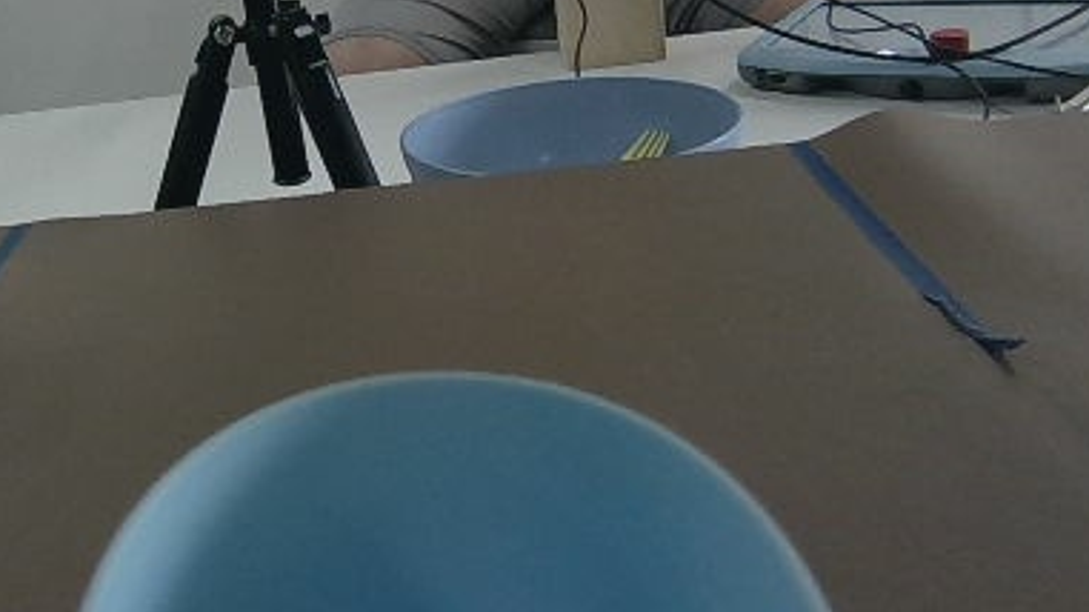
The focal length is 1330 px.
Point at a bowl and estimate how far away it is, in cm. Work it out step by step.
Pixel: (575, 121)
Edge pixels: (401, 139), (739, 106)
Size in pixels = √((739 − 401)² + (139 − 106)²) = 340 px
True size ≈ 19.8 cm
Depth = focal length × true size ÷ size in pixels = 1330 × 19.8 ÷ 340 = 77.5 cm
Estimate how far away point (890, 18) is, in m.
1.167
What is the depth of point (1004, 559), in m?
0.339
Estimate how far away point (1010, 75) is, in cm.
99.3
